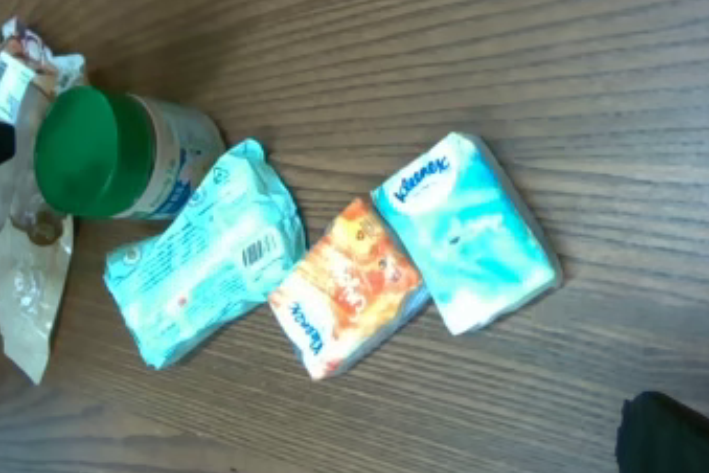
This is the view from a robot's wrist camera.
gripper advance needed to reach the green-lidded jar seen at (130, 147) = 23.1 centimetres
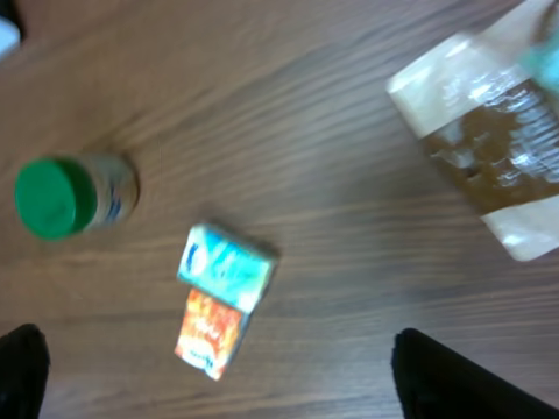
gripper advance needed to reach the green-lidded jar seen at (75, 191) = 19.2 centimetres
